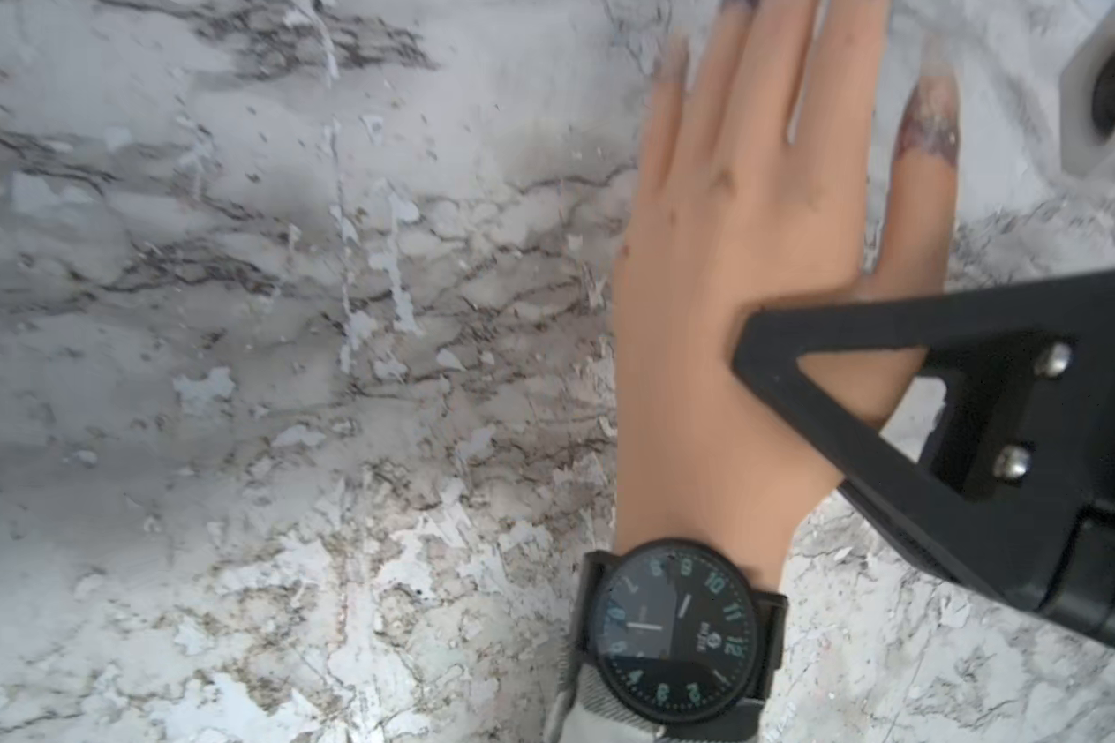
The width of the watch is 5.1 centimetres.
